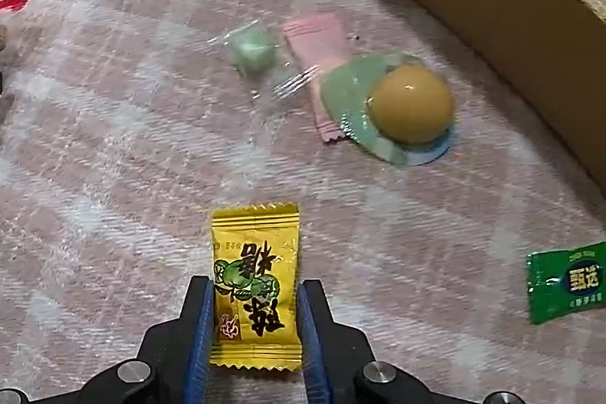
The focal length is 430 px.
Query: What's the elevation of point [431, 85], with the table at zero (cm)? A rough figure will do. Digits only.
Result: 2
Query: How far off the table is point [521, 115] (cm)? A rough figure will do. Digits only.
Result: 0
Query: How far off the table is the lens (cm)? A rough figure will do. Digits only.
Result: 14
